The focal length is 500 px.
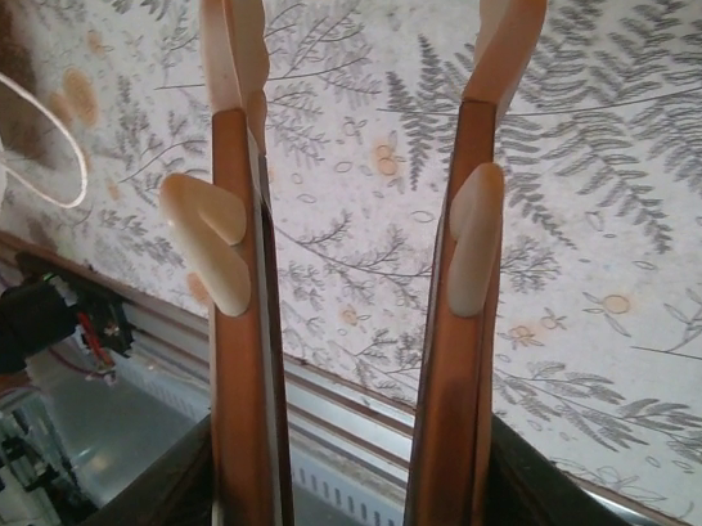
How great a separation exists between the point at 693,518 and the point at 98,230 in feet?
1.43

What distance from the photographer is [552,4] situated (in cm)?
15.7

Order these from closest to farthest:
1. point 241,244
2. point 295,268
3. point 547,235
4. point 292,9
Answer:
1. point 241,244
2. point 547,235
3. point 292,9
4. point 295,268

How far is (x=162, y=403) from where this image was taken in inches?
19.12

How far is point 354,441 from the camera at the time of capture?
32.3 centimetres

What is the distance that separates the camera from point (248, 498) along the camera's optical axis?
0.07 meters

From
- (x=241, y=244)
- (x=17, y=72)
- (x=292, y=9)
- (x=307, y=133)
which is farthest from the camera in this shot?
(x=17, y=72)

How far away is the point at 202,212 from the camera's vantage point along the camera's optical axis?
3.03 inches

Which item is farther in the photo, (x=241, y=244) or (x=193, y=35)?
(x=193, y=35)

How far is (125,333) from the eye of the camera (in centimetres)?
45.6

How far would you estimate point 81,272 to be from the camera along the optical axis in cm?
47.9

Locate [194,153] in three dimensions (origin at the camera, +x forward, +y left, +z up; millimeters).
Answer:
(294, 93, 65)

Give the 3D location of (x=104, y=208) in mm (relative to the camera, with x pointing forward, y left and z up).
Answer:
(394, 197, 43)

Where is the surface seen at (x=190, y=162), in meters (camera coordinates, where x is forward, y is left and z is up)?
(0.301, 0.097, 0.061)

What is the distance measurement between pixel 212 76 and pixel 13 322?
456mm

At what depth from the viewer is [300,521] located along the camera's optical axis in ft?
1.39

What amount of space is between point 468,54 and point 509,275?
87 mm

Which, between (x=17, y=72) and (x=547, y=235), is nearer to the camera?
(x=547, y=235)

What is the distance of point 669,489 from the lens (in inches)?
8.13

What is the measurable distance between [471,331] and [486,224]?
16 mm

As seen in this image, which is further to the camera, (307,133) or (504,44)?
(307,133)

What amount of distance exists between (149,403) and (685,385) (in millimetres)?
473

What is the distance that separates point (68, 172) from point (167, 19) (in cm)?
20.8
